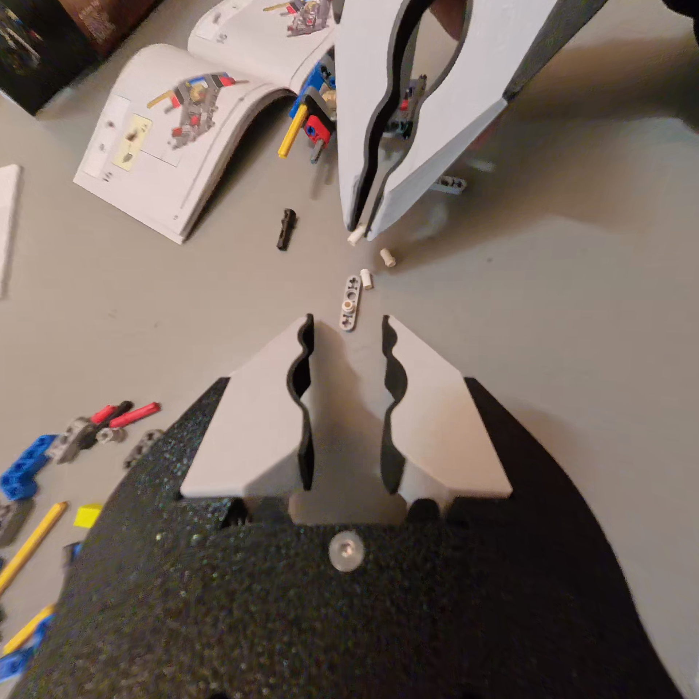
Of pixel (x=62, y=105) and pixel (x=369, y=70), the more remote from the camera is pixel (x=62, y=105).
Pixel (x=291, y=185) lies at a distance from pixel (x=369, y=70) of about four inches.
The estimated distance from pixel (x=66, y=469) to pixel (x=123, y=506) is six inches.
